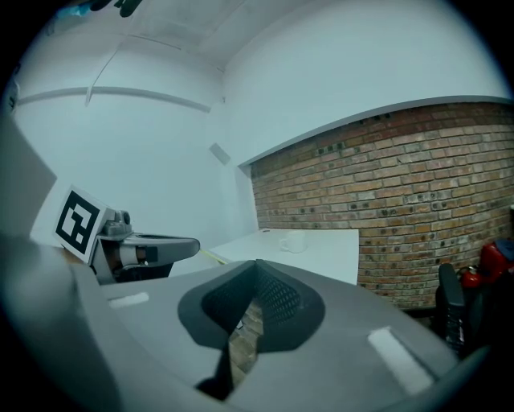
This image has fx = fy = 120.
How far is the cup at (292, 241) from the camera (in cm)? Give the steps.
Real size: about 12.8 cm
Opposite edges: (279, 243), (305, 241)
Size in pixels = sqrt((305 - 279)^2 + (243 - 241)^2) = 26 px
Depth = focal length * real size / size in pixels = 120 * 12.8 / 26 = 59.1 cm
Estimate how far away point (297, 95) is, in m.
0.673
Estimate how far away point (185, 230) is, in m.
0.923
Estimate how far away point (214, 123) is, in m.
1.181
